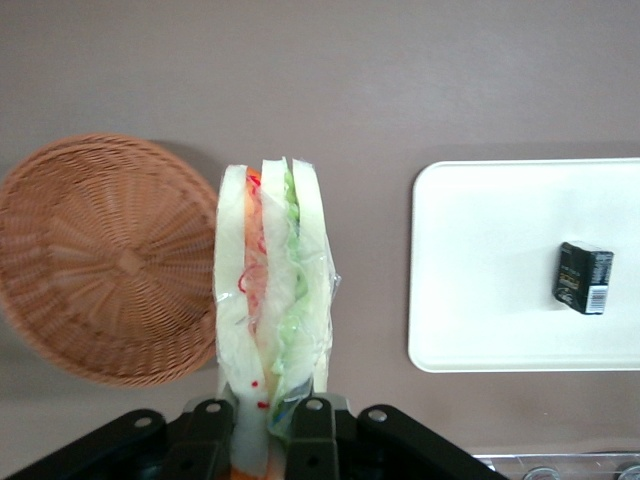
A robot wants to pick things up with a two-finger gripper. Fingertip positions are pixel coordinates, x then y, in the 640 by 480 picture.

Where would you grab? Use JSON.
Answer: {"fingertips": [[549, 271], [611, 277]]}

